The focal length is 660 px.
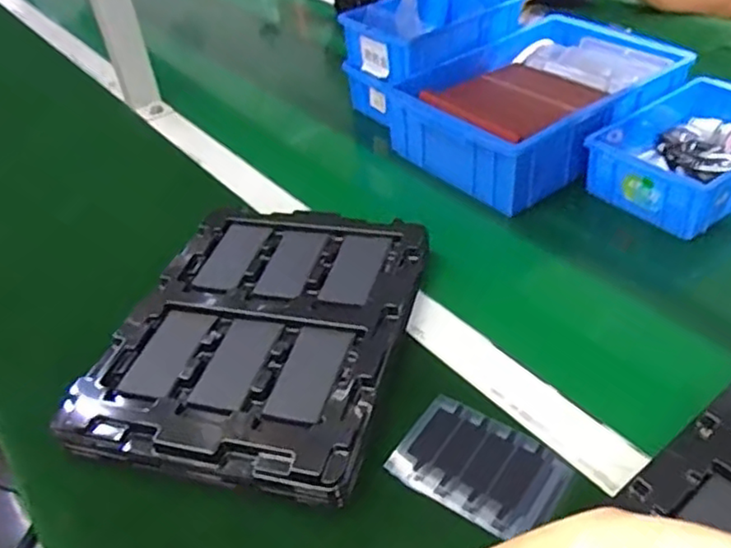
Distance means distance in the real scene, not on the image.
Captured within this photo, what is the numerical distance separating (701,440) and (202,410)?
1.090ft

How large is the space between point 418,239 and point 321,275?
0.305 ft

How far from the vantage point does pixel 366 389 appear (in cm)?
47.6

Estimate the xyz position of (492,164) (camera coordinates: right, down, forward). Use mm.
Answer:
(125, -108, 646)

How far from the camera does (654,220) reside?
0.630 metres

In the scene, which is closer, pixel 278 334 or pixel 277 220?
pixel 278 334

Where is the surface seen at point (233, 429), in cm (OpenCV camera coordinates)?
(-9.1, 10.7, 45.2)

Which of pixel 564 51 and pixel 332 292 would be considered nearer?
pixel 332 292

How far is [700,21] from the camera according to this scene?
3.309 ft

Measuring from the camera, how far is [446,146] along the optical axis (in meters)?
0.695

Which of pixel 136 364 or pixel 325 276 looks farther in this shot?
pixel 325 276

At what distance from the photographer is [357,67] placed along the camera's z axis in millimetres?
818

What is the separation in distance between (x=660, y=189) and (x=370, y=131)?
0.380 meters

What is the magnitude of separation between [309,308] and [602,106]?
0.372 metres

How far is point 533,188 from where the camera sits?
658mm

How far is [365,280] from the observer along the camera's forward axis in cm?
55.6

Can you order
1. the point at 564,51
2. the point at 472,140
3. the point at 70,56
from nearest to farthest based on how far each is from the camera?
the point at 472,140 → the point at 564,51 → the point at 70,56

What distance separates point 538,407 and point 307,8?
209.8 cm

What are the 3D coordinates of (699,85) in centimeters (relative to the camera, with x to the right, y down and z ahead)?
(36.2, -20.5, 71.4)

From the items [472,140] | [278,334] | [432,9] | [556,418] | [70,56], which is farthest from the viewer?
[70,56]

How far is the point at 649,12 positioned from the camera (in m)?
1.034

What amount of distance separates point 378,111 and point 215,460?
548mm

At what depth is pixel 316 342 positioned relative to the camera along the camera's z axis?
0.506 metres
